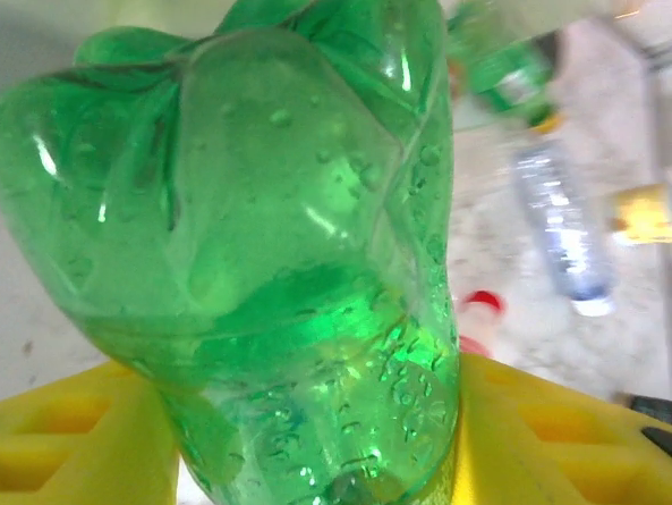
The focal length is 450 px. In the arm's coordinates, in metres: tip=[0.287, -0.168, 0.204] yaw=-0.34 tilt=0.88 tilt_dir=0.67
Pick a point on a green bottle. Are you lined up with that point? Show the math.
Green bottle: at (264, 252)
Where the gripper would land, going straight down: (312, 377)
Offset right in the picture ≈ -0.026 m
Offset up in the picture ≈ 0.020 m
Picture right, in the arm's axes = (cos(yaw), sin(yaw)) = (cos(-0.34), sin(-0.34)) = (0.943, -0.333)
Picture up, in the arm's axes = (-sin(yaw), cos(yaw)) = (0.333, 0.943)
Move = offset right * picture right + offset up * picture up = -0.026 * (0.943, -0.333) + 0.020 * (0.333, 0.943) = (-0.018, 0.028) m
Target = tip + move = (0.287, -0.168) + (-0.018, 0.028) = (0.269, -0.140) m
Length of the move = sqrt((-0.018)^2 + 0.028^2) = 0.033 m
Lined up (within 0.02 m)? 0.033 >= 0.02, so no
